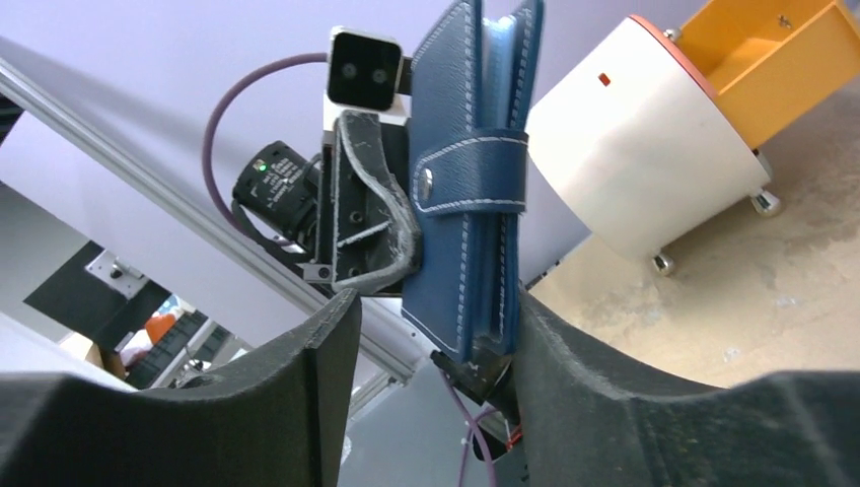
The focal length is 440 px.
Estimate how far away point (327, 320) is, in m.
0.111
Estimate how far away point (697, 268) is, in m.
0.518
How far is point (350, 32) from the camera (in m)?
0.252
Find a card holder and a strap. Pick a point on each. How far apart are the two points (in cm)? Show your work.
Card holder: at (473, 73), depth ≈ 12.2 cm
Strap: at (467, 175), depth ≈ 12.3 cm
Offset in the image plane ≈ 2.8 cm
Depth offset = 12.3 - 12.2 = 0.1 cm
Straight-line distance = √(offset in the image plane² + depth offset²) = √(2.8² + 0.1²) = 2.8 cm
